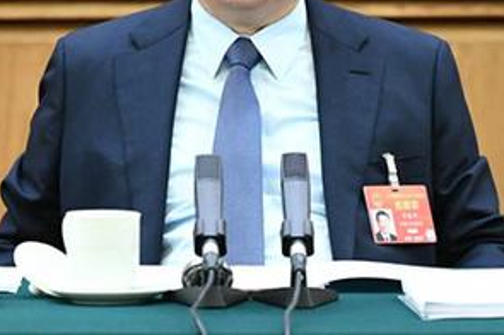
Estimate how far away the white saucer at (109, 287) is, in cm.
421.9
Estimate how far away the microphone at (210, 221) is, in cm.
414.1
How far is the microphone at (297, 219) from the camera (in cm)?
413.7
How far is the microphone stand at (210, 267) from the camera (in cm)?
411.3
